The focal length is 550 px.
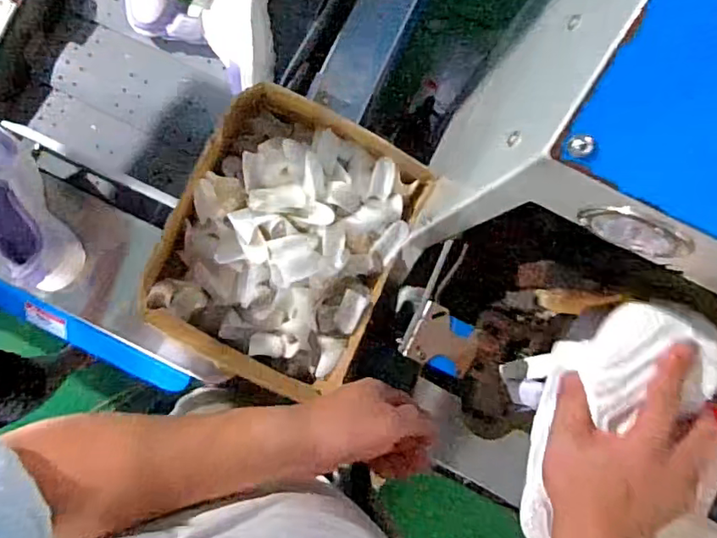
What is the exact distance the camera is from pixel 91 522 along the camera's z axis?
388mm

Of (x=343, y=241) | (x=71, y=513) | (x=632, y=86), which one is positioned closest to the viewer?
(x=632, y=86)

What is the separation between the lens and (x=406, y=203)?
0.698 m

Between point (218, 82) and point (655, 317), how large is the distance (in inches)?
24.89

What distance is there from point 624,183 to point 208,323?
0.498 m

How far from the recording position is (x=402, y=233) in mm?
675

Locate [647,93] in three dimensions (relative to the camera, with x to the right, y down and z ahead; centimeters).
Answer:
(13.2, -8.3, 27.6)

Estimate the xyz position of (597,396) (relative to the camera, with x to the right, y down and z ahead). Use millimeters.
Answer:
(189, 102, 486)

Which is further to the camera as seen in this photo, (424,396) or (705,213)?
(424,396)

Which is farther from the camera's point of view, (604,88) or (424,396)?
(424,396)

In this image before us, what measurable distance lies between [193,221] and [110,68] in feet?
1.113

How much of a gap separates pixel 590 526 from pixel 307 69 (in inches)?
25.43

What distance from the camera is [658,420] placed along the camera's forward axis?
0.449 m

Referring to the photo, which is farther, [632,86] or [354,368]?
[354,368]

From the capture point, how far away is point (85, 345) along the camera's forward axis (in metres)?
0.780

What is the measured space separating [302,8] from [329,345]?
46.3 centimetres

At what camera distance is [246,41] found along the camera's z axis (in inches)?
28.38

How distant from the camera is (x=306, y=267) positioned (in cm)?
62.5

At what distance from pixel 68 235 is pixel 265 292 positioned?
281 mm

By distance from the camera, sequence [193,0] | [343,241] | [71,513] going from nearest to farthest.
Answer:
[71,513] < [343,241] < [193,0]

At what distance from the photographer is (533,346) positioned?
2.034ft

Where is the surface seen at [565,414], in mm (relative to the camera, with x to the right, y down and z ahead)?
(161, 115, 478)

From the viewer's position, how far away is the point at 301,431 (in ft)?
1.444
